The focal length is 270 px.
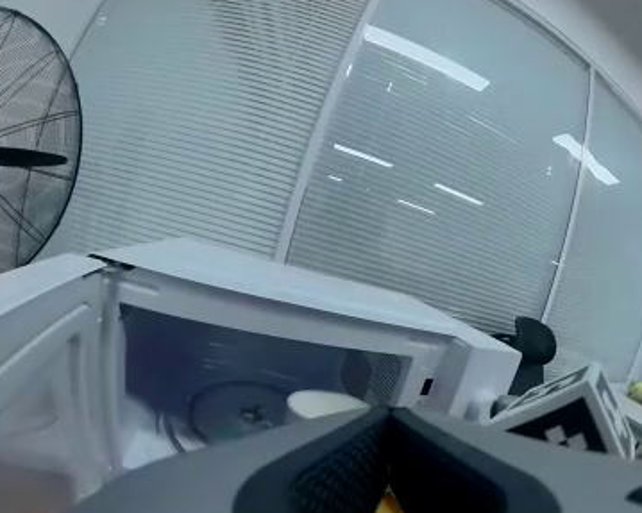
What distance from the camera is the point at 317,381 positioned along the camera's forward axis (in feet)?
1.507

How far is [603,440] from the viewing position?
0.066 metres

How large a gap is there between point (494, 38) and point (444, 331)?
4.222 feet

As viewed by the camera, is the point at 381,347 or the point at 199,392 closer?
the point at 381,347

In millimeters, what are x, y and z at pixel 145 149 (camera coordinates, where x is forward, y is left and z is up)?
(832, 585, 353)

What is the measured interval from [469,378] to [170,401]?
39.1cm

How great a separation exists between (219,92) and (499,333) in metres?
1.287

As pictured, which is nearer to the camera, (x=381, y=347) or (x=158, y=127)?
(x=381, y=347)

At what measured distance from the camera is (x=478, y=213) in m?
0.860

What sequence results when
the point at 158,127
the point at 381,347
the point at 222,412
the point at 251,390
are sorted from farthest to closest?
the point at 158,127, the point at 251,390, the point at 222,412, the point at 381,347

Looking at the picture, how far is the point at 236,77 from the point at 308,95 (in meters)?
0.247

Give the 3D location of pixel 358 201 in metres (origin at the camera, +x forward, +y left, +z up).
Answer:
(0.851, -0.116, 0.178)

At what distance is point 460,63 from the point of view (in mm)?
828

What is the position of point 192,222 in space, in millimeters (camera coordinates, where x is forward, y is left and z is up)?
(851, 408, 109)

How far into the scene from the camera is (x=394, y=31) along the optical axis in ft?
2.688

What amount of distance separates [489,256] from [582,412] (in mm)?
935

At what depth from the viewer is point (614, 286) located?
0.890 m

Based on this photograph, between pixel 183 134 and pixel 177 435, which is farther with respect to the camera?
pixel 183 134

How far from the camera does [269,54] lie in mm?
825

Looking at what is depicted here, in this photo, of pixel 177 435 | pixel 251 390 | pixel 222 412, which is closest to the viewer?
pixel 177 435

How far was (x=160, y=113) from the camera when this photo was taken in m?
0.826

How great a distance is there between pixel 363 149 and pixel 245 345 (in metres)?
0.682

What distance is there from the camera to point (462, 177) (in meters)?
0.852
